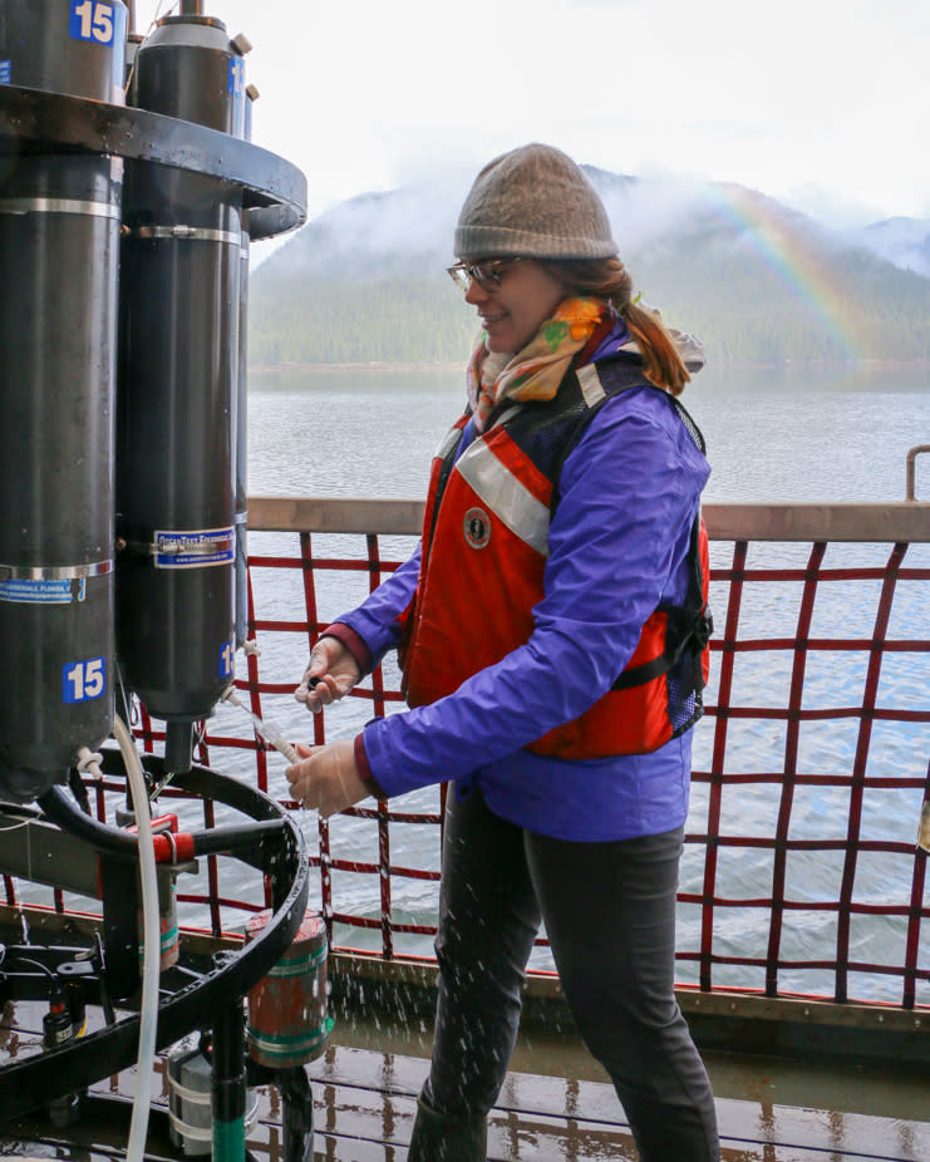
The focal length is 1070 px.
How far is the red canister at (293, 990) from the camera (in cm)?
144.3
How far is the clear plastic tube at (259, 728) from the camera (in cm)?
130.4
